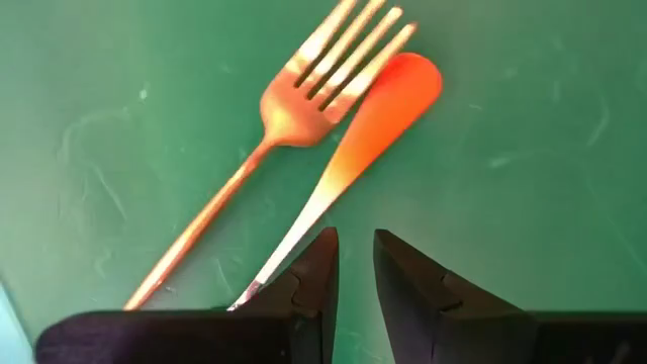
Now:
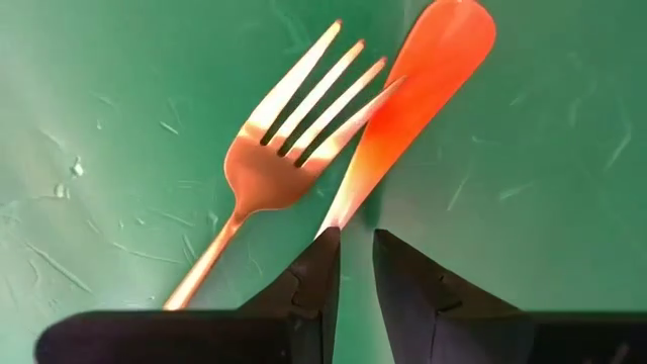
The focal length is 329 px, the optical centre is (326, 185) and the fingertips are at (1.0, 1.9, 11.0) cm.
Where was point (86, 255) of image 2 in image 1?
[130, 177]
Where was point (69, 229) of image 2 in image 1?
[122, 149]
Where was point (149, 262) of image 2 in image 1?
[178, 190]
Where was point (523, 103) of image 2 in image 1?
[513, 75]
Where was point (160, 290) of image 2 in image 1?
[180, 221]
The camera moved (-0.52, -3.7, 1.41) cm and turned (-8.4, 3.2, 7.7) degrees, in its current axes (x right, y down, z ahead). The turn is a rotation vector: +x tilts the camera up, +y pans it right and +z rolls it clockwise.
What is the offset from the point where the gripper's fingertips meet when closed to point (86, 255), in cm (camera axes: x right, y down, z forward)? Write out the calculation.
In image 1: (130, 177)
Lens distortion: small
Without the rotation = (130, 177) rotated by (8.4, -3.2, -7.7) degrees = (100, 156)
Disparity in y = 156 - 255 = -99 px
Pixels from centre = 156 - 185 = -29 px
Depth = (focal length * move down - pixels from centre * move ahead) / disparity = (329 * (-3.7) - (-29) * 1.41) / (-99) = (-1217.3 - (-40.89)) / (-99) = -1176.41 / (-99) = 11.9 cm
Right of the camera = (x - centre x) * depth / focal length = (86 - 326) * 11.9 / 329 = -8.7 cm
Down from the camera = (y - centre y) * depth / focal length = (255 - 185) * 11.9 / 329 = 2.5 cm
Offset = (right, down, depth) - fingertips = (-8.7, 2.5, 11.9) - (1.0, 1.9, 11.0) = (-9.7, 0.6, 0.9) cm
Would the fingertips close on that exact spot? no
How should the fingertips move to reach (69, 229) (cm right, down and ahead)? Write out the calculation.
In image 1: (122, 149)
Lens distortion: small
Without the rotation = (122, 149) rotated by (8.4, -3.2, -7.7) degrees = (84, 128)
Disparity in y = 128 - 229 = -101 px
Pixels from centre = 128 - 185 = -57 px
Depth = (focal length * move down - pixels from centre * move ahead) / disparity = (329 * (-3.7) - (-57) * 1.41) / (-101) = (-1217.3 - (-80.37)) / (-101) = -1136.93 / (-101) = 11.3 cm
Right of the camera: about -9.0 cm
Down from the camera: about 1.5 cm
Offset = (right, down, depth) - fingertips = (-9.0, 1.5, 11.3) - (1.0, 1.9, 11.0) = (-10.0, -0.4, 0.3) cm
Would the fingertips close on that exact spot? no
